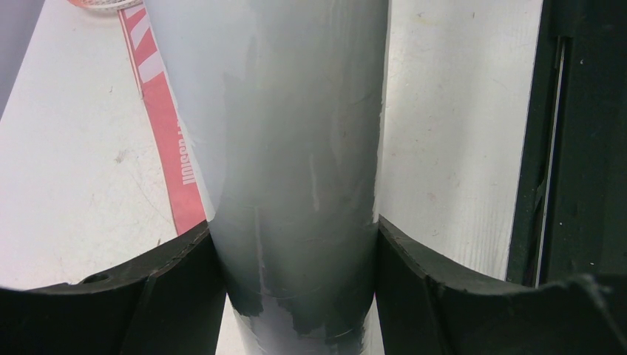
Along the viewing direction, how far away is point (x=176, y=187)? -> It's roughly 14.0 in from the lens.
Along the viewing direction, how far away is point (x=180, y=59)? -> It's roughly 2.9 in from the lens.
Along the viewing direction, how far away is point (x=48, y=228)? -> It's roughly 16.5 in from the lens.
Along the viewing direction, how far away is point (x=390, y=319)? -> It's roughly 4.1 in from the lens.
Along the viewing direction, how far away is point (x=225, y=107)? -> It's roughly 3.0 in from the lens.
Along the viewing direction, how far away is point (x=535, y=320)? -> It's roughly 1.6 in from the lens.
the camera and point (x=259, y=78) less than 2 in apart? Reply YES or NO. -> NO
